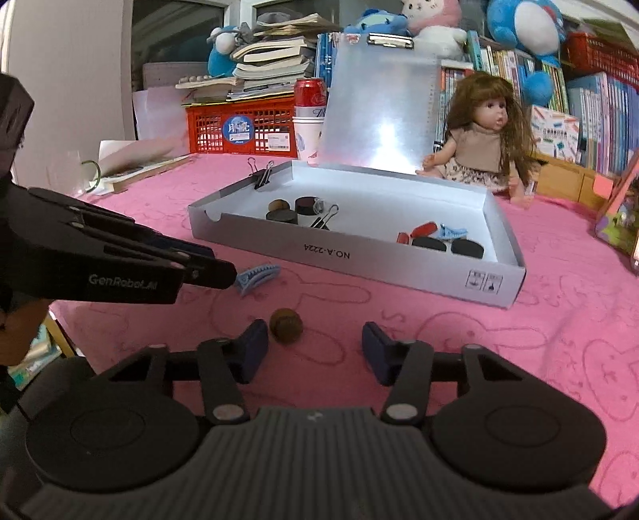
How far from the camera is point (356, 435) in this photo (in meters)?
0.049

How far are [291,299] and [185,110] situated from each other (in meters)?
0.775

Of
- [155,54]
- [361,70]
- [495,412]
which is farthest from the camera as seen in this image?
[155,54]

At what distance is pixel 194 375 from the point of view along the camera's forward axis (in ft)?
0.274

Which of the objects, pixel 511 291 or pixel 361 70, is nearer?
pixel 511 291

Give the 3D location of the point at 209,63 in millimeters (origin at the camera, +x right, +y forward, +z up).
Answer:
(-299, 669, 532)

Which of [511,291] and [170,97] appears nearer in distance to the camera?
[511,291]

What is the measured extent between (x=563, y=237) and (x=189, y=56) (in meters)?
1.011

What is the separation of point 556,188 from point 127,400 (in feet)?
2.241

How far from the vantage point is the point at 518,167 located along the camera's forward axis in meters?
0.418

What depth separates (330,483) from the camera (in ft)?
0.124

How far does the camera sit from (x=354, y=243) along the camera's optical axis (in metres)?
0.216

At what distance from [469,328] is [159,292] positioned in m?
0.184

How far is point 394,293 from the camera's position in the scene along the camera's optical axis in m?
0.210

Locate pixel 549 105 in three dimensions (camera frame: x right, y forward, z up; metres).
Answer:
(0.486, 0.418, 0.309)

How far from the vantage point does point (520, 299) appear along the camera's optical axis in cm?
20.0

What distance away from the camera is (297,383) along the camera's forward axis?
145 mm
